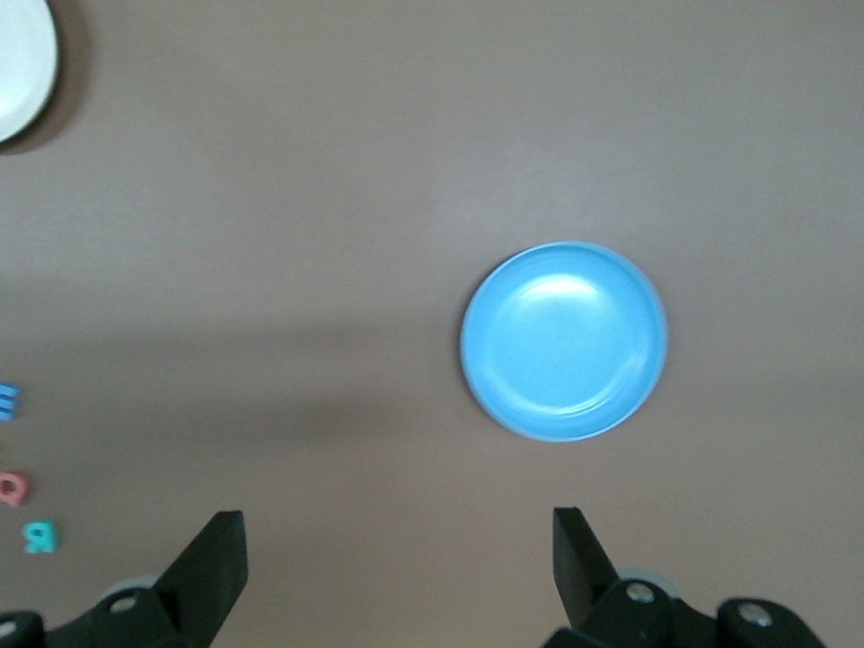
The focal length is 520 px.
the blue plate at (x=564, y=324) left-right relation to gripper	right
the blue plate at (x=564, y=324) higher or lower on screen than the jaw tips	higher
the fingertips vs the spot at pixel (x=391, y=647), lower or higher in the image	higher
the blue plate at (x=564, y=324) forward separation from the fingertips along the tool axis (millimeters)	364
